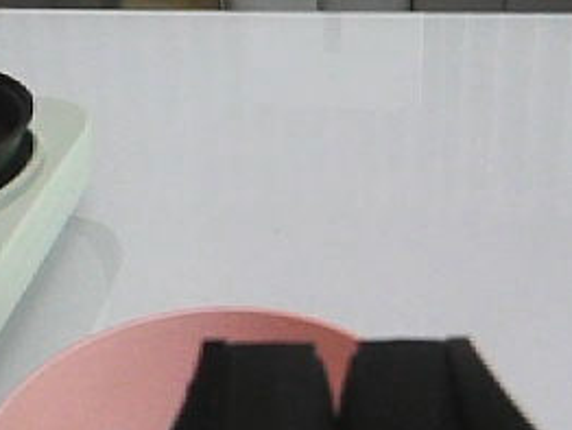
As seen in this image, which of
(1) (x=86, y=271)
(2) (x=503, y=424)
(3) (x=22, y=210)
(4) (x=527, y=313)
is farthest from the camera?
(1) (x=86, y=271)

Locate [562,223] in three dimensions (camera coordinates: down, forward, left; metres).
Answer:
(0.005, 0.566, -0.146)

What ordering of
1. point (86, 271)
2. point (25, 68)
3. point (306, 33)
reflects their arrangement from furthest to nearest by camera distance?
point (306, 33) > point (25, 68) > point (86, 271)

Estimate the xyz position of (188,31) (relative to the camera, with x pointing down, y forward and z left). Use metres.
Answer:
(-0.148, 0.863, 0.079)

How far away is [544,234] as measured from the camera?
0.554 meters

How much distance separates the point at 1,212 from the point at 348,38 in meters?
0.446

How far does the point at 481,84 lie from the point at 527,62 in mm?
58

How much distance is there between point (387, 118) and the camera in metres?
0.697

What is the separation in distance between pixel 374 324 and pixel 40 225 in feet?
0.500

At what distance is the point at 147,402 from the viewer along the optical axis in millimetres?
378

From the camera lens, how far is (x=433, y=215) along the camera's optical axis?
57.6cm

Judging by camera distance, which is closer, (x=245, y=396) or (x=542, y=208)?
(x=245, y=396)

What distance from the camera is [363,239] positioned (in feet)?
1.821

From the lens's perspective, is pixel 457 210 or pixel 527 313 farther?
pixel 457 210

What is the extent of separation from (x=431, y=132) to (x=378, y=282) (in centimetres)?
18.6

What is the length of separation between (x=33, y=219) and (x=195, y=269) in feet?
0.320

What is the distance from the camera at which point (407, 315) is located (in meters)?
0.490

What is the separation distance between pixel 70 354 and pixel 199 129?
335 millimetres

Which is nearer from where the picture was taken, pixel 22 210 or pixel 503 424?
pixel 503 424

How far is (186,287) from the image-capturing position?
1.688 feet

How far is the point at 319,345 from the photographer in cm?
37.3

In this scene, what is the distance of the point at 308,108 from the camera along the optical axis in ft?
2.342

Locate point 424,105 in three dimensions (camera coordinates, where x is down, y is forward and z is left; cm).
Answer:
(-7.3, 71.6, -9.3)
